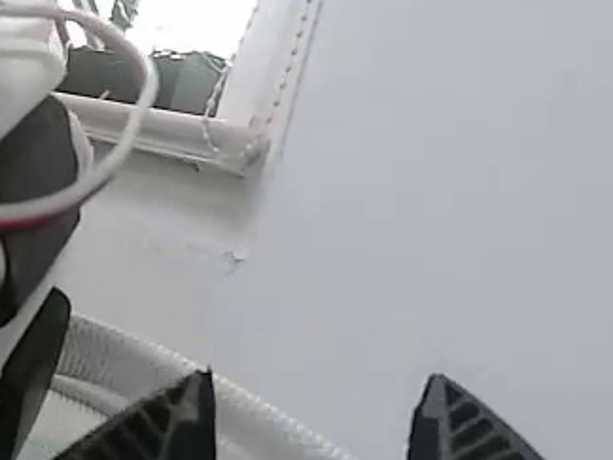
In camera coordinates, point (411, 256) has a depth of eighteen inches.
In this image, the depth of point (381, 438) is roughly eighteen inches.
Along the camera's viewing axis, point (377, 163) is nineteen inches out.
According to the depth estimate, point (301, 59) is twenty-two inches from the camera.
